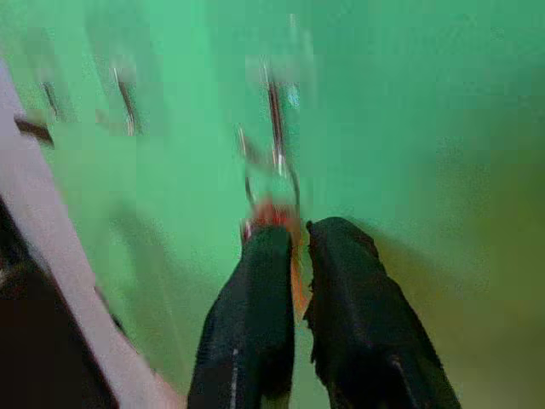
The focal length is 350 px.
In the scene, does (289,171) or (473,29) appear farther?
(289,171)

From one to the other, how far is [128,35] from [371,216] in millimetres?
116

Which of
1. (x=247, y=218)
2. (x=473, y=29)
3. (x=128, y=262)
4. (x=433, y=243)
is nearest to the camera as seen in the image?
(x=473, y=29)

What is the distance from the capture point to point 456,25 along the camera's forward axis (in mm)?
67

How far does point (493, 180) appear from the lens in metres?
0.07

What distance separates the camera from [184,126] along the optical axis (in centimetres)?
13.5

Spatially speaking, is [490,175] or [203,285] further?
[203,285]

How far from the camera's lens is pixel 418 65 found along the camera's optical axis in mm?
74

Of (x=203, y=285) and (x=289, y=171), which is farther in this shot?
(x=203, y=285)

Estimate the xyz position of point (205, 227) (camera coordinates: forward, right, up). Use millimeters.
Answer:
(156, -30, -12)

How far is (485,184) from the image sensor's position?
74 millimetres

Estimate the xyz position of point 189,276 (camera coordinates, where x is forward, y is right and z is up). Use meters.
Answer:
(0.189, -0.046, -0.042)

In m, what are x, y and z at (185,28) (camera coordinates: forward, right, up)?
(0.114, -0.029, 0.057)

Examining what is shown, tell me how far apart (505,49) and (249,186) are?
8.2cm

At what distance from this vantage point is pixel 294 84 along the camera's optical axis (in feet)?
0.31

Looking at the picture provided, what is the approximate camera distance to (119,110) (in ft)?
0.53

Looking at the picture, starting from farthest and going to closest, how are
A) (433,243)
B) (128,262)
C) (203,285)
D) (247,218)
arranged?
(128,262) > (203,285) > (247,218) > (433,243)

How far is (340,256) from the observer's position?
8.1 centimetres

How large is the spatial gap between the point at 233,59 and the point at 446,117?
63 millimetres

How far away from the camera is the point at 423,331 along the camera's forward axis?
2.63 inches

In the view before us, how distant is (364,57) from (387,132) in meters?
0.02

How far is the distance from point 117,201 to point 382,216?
6.99 inches

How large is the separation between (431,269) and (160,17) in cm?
11.9
